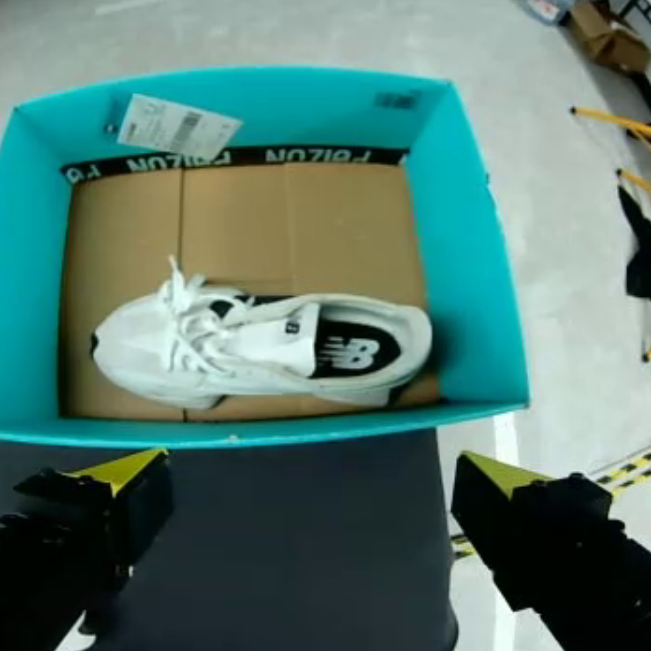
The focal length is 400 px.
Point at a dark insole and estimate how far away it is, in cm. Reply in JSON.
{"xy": [352, 348], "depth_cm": 30.6}
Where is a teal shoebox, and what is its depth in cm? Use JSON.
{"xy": [302, 115], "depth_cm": 33.7}
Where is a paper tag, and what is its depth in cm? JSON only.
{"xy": [156, 124], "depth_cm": 32.1}
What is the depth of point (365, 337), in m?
0.308
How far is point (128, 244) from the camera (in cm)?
38.2
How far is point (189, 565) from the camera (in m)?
0.329
